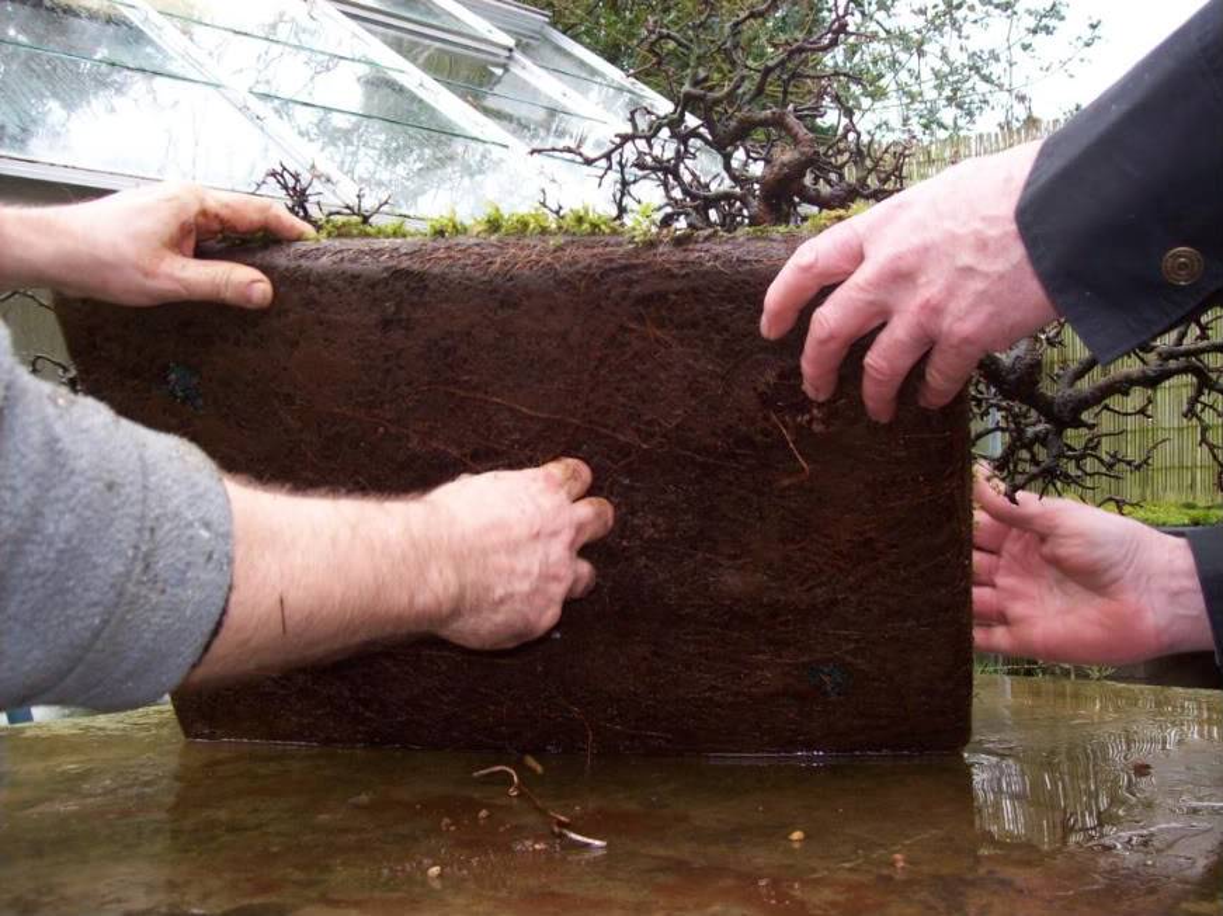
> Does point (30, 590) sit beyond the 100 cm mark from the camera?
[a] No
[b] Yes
a
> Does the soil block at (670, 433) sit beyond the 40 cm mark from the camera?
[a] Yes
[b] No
a
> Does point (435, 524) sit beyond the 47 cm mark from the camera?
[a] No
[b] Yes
b
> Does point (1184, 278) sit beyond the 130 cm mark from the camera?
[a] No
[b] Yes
a
